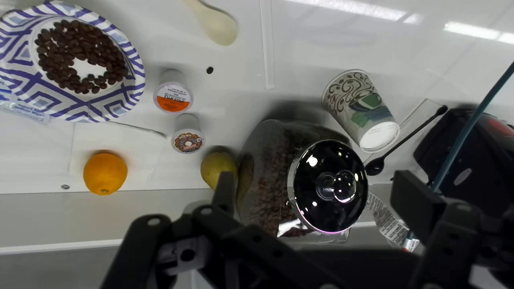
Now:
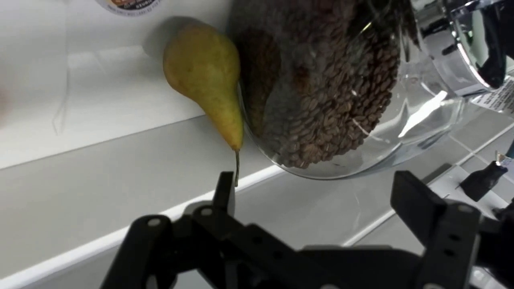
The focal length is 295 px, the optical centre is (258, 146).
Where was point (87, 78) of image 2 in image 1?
[165, 164]
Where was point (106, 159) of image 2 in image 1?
[163, 201]
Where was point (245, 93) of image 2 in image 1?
[238, 188]
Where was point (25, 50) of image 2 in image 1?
[144, 152]
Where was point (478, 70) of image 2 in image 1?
[312, 222]
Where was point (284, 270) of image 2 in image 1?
on the gripper
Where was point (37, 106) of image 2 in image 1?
[142, 171]
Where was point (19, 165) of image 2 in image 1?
[126, 193]
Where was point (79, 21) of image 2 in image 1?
[168, 144]
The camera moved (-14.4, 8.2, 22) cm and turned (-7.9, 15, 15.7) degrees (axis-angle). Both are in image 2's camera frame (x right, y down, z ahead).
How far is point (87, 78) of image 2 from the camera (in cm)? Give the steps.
In image 1: (165, 164)
Lens distortion: small
Without the rotation = (165, 164) rotated by (7.9, -15, -15.7) degrees = (76, 162)
Parallax in y = 162 - 78 = 84 px
Pixels from centre = 162 - 146 = 16 px
Depth = (focal length * move down - pixels from centre * move ahead) / parallax = (295 * 8.2 - 16 * 22) / 84 = (2419 - 352) / 84 = 2067 / 84 = 24.6 cm
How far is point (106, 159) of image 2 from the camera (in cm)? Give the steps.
In image 1: (163, 201)
Lens distortion: small
Without the rotation = (163, 201) rotated by (7.9, -15, -15.7) degrees = (88, 201)
Parallax in y = 201 - 159 = 42 px
Pixels from centre = 201 - 146 = 55 px
Depth = (focal length * move down - pixels from centre * move ahead) / parallax = (295 * 8.2 - 55 * 22) / 42 = (2419 - 1210) / 42 = 1209 / 42 = 28.8 cm
